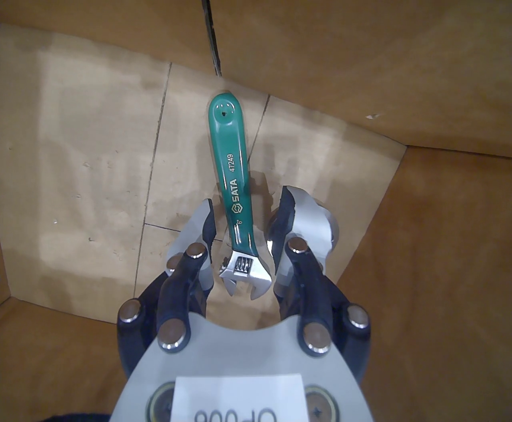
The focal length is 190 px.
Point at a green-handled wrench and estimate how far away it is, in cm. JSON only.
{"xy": [244, 265], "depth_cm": 15.1}
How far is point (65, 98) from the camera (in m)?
0.11
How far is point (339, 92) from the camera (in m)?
0.08
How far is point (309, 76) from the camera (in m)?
0.08
